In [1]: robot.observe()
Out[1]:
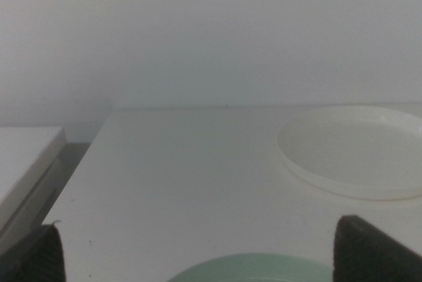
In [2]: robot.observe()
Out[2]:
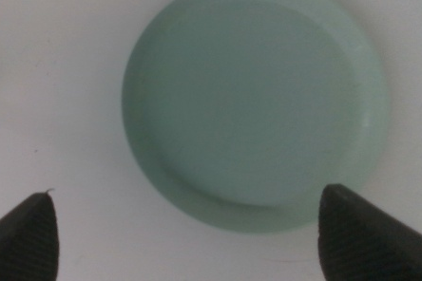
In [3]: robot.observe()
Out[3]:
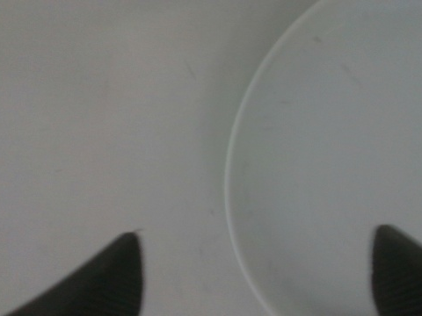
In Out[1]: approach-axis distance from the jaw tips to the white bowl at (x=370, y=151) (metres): 0.36
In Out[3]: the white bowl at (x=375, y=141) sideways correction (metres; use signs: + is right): 0.06
